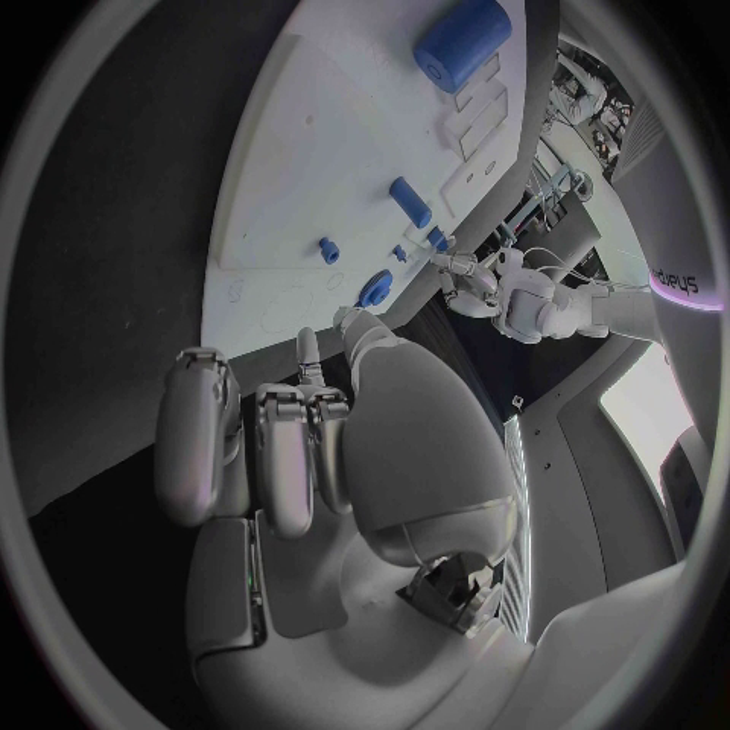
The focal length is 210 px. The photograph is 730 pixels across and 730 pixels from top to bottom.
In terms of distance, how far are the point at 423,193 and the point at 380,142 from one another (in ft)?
0.343

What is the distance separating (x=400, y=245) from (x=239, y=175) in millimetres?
221

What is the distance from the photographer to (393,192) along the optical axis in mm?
140

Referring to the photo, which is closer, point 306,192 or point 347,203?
point 306,192

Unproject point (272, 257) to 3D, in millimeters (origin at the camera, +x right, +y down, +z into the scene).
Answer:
(-56, -55, 120)

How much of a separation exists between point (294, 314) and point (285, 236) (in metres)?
0.105

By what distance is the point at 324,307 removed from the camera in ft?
0.825

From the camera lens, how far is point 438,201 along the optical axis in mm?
219

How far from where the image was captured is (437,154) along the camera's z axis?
0.476ft

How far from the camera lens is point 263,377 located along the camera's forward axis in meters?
0.288

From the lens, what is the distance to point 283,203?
9.4 cm

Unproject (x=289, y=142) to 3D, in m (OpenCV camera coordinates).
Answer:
(-0.032, -0.082, 0.070)

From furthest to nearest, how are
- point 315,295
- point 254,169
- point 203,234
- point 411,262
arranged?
point 411,262, point 315,295, point 203,234, point 254,169

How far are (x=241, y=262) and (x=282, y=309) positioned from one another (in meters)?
0.089

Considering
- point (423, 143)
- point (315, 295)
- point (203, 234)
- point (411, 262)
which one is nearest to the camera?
point (203, 234)

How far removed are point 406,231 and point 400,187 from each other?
0.341ft

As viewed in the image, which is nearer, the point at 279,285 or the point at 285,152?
the point at 285,152

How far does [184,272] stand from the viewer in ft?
0.321

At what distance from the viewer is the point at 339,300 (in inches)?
10.39

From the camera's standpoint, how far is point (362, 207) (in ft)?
0.460

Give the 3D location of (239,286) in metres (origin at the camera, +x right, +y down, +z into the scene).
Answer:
(-0.088, -0.046, 0.132)

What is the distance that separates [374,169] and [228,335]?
160mm

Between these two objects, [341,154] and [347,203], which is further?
[347,203]
